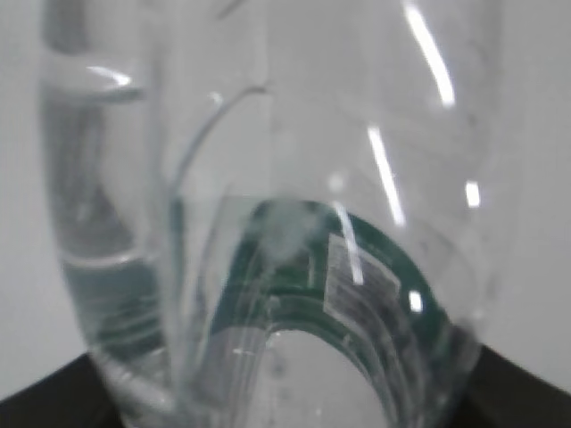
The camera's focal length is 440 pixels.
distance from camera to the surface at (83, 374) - 3 in
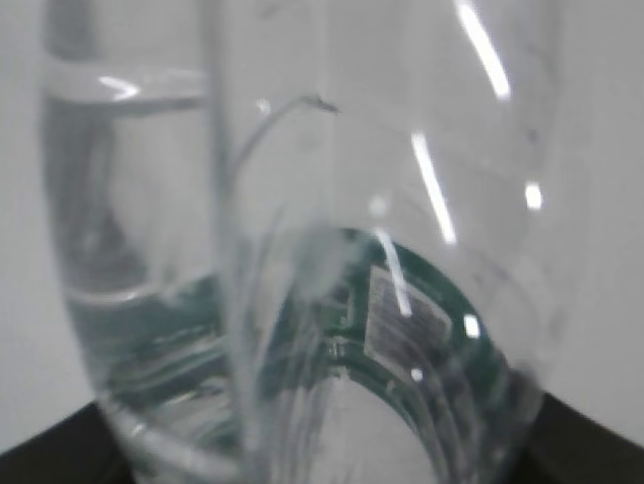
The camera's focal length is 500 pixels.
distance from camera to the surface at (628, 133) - 11 in
